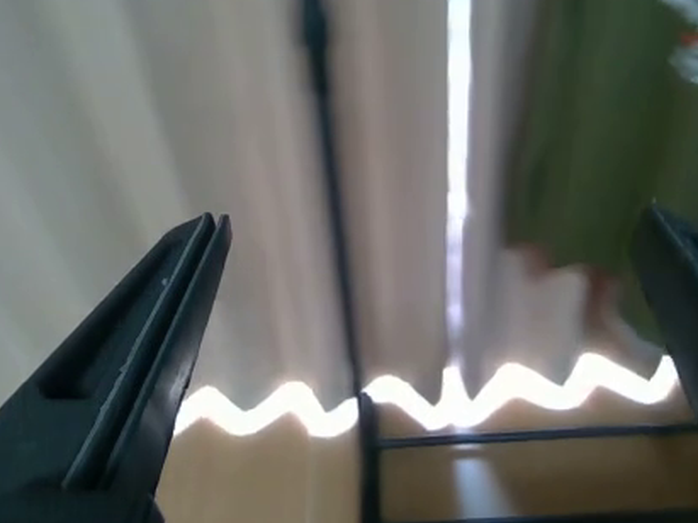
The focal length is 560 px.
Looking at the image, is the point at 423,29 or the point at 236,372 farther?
the point at 236,372

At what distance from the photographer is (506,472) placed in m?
1.032

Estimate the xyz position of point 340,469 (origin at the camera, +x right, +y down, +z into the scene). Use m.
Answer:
(-0.018, 0.408, 1.088)

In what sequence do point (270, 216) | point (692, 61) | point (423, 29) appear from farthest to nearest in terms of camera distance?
point (270, 216) > point (423, 29) > point (692, 61)

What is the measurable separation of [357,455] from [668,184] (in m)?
0.777

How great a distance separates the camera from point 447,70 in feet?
2.251

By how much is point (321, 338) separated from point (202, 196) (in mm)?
354

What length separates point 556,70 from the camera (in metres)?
0.646

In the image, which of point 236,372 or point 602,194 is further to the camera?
point 236,372

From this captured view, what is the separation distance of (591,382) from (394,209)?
614mm

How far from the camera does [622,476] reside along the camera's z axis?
99.9 cm

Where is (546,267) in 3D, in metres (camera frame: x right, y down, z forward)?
(0.284, 0.010, 0.788)

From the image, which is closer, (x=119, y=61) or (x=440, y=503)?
(x=119, y=61)

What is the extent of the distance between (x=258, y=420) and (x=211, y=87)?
72.0 centimetres

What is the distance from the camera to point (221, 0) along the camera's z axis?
2.234ft

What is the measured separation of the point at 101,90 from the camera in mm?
755

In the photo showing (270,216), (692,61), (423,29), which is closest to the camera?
(692,61)

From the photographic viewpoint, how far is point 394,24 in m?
0.687

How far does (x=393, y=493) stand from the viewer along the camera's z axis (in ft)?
3.384

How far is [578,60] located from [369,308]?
0.587m

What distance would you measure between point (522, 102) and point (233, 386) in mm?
786

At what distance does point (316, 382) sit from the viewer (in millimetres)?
1130

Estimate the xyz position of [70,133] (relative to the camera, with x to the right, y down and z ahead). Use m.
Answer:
(-0.398, -0.183, 0.811)
